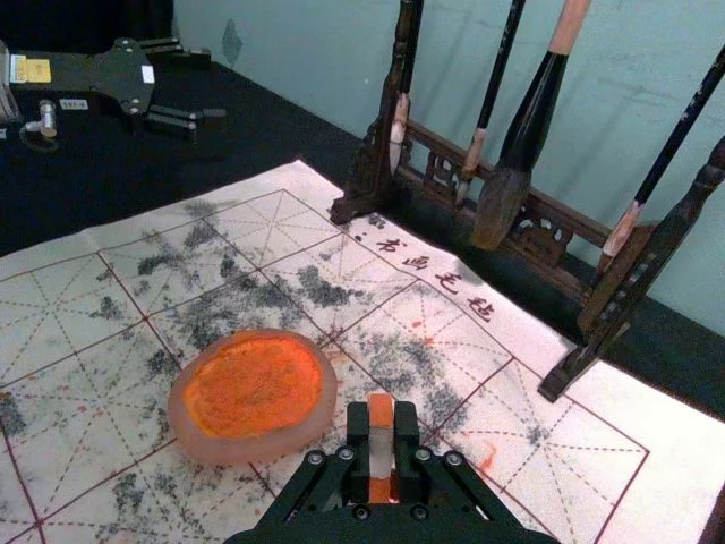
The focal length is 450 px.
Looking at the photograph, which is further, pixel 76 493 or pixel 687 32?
pixel 687 32

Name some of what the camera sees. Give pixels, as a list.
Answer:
- block (380, 459)

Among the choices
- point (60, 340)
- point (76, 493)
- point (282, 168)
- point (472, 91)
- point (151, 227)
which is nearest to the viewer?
point (76, 493)

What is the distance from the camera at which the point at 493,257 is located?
16.77 inches

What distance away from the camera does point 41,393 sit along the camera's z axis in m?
0.280

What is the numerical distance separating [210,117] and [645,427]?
391mm

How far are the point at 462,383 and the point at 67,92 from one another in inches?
14.05

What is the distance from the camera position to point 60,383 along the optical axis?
0.286 m

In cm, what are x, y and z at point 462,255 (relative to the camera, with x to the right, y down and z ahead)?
(9.8, -1.6, 42.6)

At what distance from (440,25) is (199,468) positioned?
0.464m

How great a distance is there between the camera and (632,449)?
0.929ft

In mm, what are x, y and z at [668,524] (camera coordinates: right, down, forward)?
(175, 143, 251)

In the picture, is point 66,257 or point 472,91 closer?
point 66,257

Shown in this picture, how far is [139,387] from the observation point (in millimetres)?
290

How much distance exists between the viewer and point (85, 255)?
379 mm

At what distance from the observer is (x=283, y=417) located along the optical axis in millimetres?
270

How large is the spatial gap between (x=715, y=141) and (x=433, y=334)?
25.8 centimetres

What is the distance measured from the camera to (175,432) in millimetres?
259
